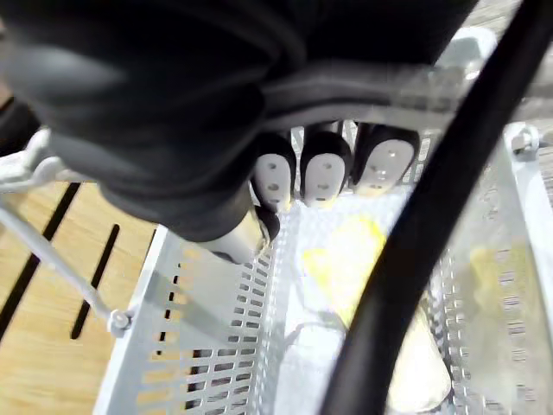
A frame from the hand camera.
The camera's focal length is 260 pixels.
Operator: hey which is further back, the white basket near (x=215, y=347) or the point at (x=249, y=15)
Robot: white basket near (x=215, y=347)
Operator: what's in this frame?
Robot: A black robotic hand with grey fingertip pads is reaching into a perforated light-coloured basket that holds a yellow and whitish item.
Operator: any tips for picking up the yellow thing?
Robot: Grip it lightly and lift it straight up so it clears the basket walls.
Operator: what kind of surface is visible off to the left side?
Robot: A light wood-toned surface with dark slots or gaps in it.
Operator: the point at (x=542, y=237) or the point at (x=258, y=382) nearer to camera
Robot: point at (x=542, y=237)
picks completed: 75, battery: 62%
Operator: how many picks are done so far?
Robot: 75 picks
